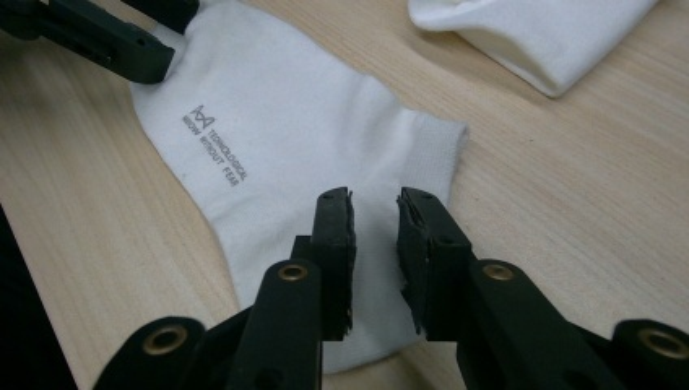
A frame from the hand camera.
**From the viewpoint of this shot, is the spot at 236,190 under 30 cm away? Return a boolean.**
true

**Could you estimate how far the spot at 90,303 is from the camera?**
I'd estimate 11.9 cm.

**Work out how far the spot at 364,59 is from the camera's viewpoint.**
Looks like 15.1 cm.

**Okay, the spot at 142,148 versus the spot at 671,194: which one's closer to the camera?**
The spot at 671,194, it seems.

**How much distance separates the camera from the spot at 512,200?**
Depth: 11.6 cm.

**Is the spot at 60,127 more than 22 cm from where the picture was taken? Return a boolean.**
false

